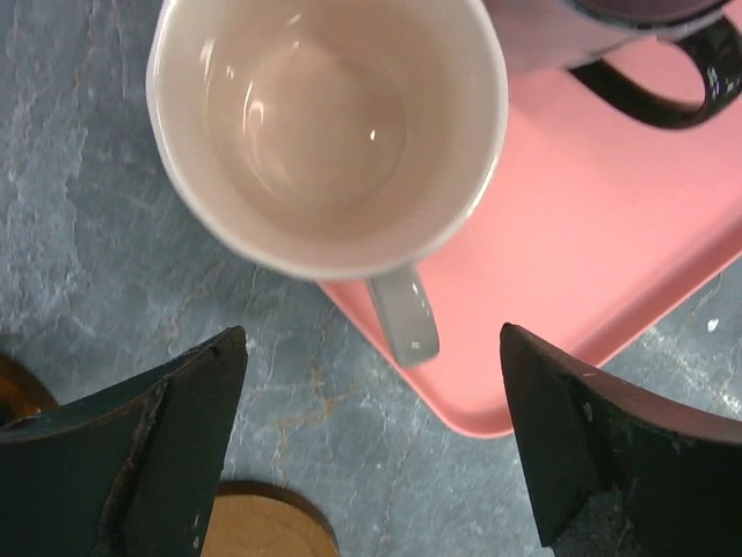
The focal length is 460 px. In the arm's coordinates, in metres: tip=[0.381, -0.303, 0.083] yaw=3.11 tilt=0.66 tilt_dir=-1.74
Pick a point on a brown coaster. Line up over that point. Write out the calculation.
Brown coaster: pixel (259, 519)
Spot straight below the gripper: (358, 294)
Gap right in the picture ≈ -0.051 m
Gap up in the picture ≈ -0.117 m
Picture right, in the arm's axes = (cos(yaw), sin(yaw)) = (cos(3.11), sin(3.11)) = (-1.000, 0.032)
Picture up, in the arm's axes = (-sin(yaw), cos(yaw)) = (-0.032, -1.000)
Move = gap right × picture right + gap up × picture up = -0.051 × (-1.000, 0.032) + (-0.117) × (-0.032, -1.000) = (0.055, 0.115) m
Goal = tip + move = (0.381, -0.303) + (0.055, 0.115) = (0.436, -0.188) m
Distance to move = √(0.055² + 0.115²) = 0.127 m
Lined up to begin with (within 0.02 m)? 0.127 ≥ 0.02, so no
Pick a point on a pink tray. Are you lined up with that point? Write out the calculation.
Pink tray: pixel (609, 215)
Spot straight below the gripper: (358, 294)
Gap right in the picture ≈ 0.124 m
Gap up in the picture ≈ 0.035 m
Picture right, in the arm's axes = (cos(yaw), sin(yaw)) = (cos(3.11), sin(3.11)) = (-1.000, 0.032)
Picture up, in the arm's axes = (-sin(yaw), cos(yaw)) = (-0.032, -1.000)
Move = gap right × picture right + gap up × picture up = 0.124 × (-1.000, 0.032) + 0.035 × (-0.032, -1.000) = (-0.125, -0.031) m
Goal = tip + move = (0.381, -0.303) + (-0.125, -0.031) = (0.256, -0.334) m
Distance to move = √((-0.125)² + (-0.031)²) = 0.129 m
Lined up (within 0.02 m)? 0.129 ≥ 0.02, so no
